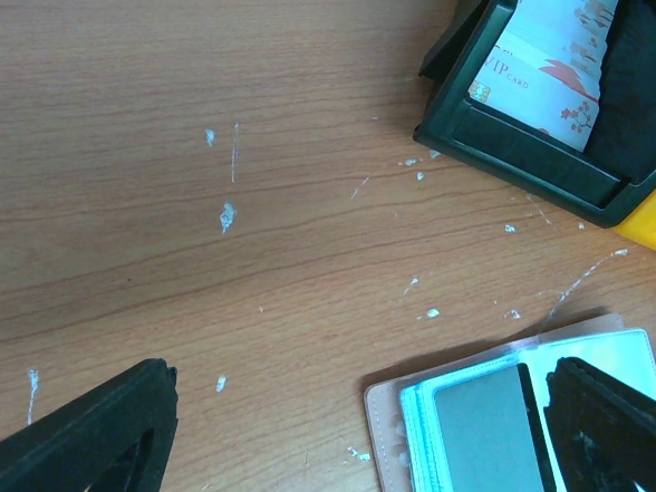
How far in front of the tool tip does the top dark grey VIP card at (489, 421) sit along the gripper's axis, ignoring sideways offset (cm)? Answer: 7.2 cm
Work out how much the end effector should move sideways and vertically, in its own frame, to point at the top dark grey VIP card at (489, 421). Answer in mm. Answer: Right by 60 mm / down by 92 mm
